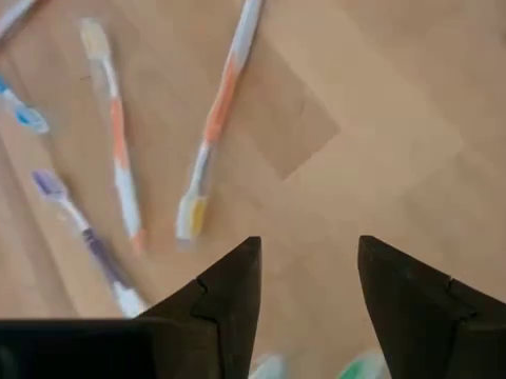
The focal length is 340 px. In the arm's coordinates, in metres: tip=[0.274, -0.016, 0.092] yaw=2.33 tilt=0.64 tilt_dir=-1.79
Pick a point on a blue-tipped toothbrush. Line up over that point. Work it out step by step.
Blue-tipped toothbrush: pixel (28, 117)
Going straight down, the gripper lands at: (355, 247)
Error right in the image ≈ -0.279 m
Error up in the image ≈ 0.110 m
Image right, in the arm's axes = (cos(yaw), sin(yaw)) = (cos(2.33), sin(2.33)) = (-0.688, 0.725)
Image up, in the arm's axes = (-sin(yaw), cos(yaw)) = (-0.725, -0.688)
Move = error right × image right + error up × image up = -0.279 × (-0.688, 0.725) + 0.110 × (-0.725, -0.688) = (0.112, -0.278) m
Target = tip + move = (0.274, -0.016) + (0.112, -0.278) = (0.386, -0.294) m
Length of the move = √(0.112² + (-0.278)²) = 0.300 m
Lined up already (within 0.02 m)? 0.300 ≥ 0.02, so no
